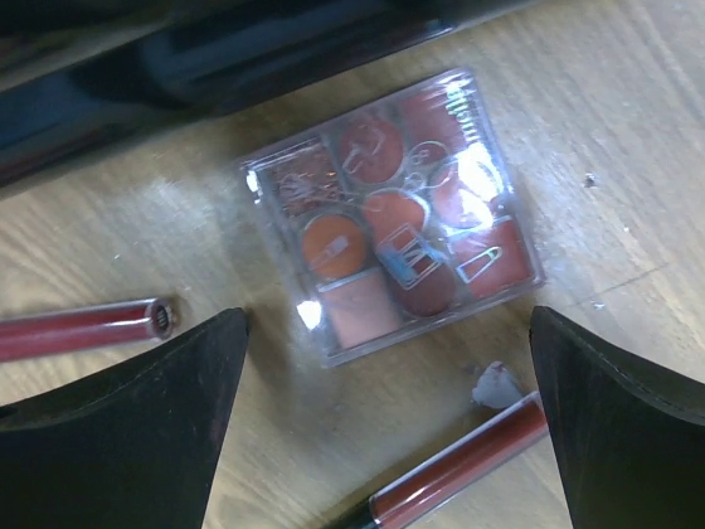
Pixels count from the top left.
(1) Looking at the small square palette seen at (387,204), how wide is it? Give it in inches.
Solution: ~2.9 inches
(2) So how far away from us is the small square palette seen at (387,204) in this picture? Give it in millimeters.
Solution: ~146 millimeters
